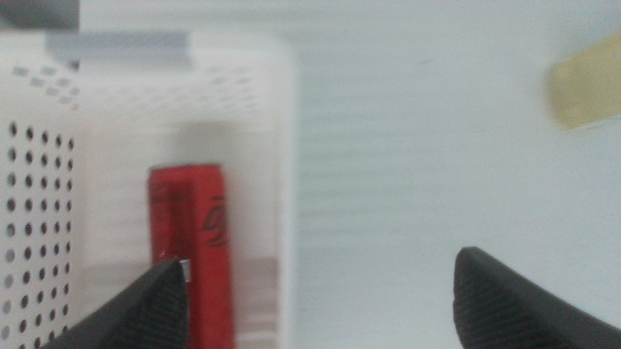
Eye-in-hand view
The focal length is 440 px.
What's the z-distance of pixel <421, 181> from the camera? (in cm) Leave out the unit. 36.8
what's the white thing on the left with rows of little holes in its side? a plastic basket
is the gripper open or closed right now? it's open
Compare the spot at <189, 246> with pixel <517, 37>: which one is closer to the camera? spot at <189, 246>
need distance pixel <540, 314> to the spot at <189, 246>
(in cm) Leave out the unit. 23.4
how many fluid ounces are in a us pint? 16 fluid ounces
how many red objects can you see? there's just one red object.
